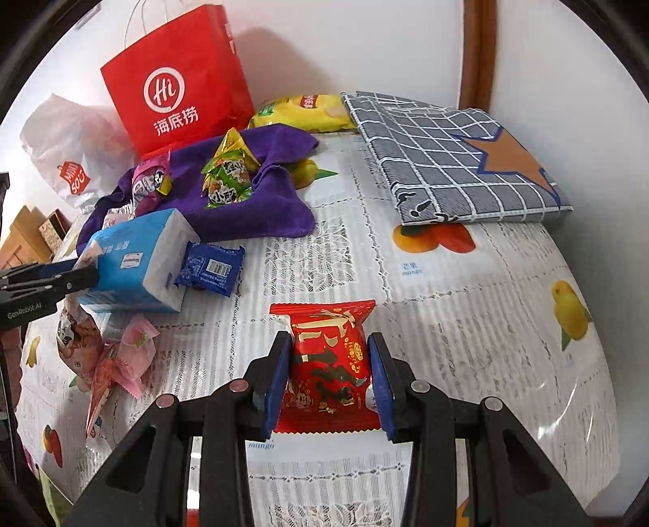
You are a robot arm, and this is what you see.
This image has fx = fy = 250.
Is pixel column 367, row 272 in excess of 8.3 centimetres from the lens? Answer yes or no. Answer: Yes
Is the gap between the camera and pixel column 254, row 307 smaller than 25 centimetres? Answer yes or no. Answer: Yes
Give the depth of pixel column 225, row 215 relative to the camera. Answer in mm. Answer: ~218 millimetres
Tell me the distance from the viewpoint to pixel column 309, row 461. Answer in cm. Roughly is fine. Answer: ~13 centimetres
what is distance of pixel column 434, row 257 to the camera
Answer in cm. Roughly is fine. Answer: ~20 centimetres
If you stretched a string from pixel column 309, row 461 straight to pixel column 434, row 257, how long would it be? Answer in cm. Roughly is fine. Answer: ~19 centimetres
